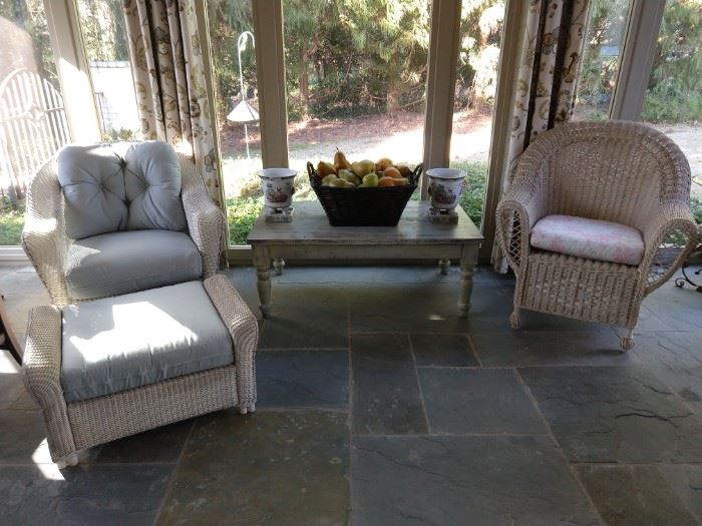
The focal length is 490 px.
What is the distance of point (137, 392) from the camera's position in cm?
163

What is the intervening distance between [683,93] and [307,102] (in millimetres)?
2133

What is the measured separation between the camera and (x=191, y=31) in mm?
2371

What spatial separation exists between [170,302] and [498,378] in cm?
136

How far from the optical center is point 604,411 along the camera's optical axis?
1.89m

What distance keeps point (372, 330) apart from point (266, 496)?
3.43 ft

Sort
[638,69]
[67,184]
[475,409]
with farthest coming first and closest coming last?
[638,69] > [67,184] > [475,409]

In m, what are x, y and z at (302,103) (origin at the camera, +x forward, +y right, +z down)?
(2.75, -0.27, -0.89)

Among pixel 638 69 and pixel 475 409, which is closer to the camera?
pixel 475 409

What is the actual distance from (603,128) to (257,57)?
6.01ft

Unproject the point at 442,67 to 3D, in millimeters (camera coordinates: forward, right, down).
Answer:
(2664, 497, -1059)

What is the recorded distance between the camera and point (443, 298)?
273cm

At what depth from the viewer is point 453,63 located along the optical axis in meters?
2.66

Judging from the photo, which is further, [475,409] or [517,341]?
[517,341]

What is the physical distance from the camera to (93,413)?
1586 millimetres

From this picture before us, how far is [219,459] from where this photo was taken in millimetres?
1669

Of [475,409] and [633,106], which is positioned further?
[633,106]

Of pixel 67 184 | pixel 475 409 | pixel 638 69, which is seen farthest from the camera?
pixel 638 69

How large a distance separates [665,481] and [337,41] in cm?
242

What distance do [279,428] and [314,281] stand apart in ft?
4.08

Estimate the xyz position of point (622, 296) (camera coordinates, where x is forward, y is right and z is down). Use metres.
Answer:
(2.21, 1.22, 0.15)

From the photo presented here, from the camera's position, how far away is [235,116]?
2760mm

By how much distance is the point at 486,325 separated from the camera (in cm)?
248
